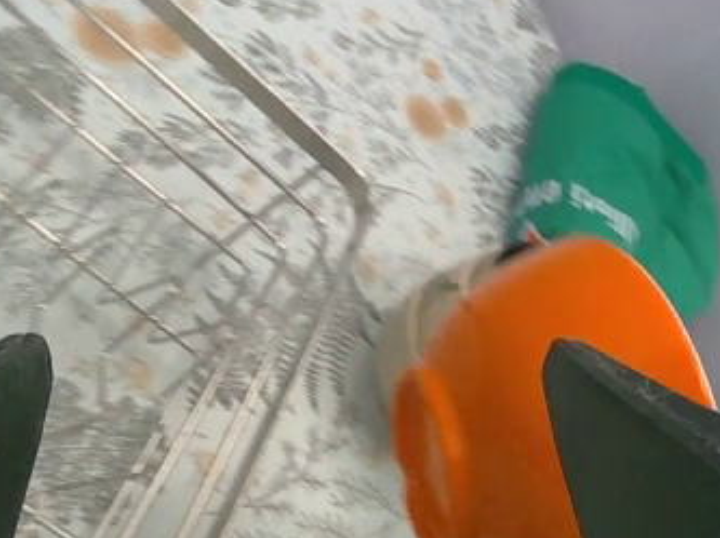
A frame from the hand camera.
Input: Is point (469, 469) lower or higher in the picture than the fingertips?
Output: Point (469, 469) is lower in the picture.
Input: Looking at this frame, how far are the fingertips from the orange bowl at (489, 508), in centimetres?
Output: Distance is 8.7 centimeters.
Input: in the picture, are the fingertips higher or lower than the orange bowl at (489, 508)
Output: The fingertips are higher in the picture.
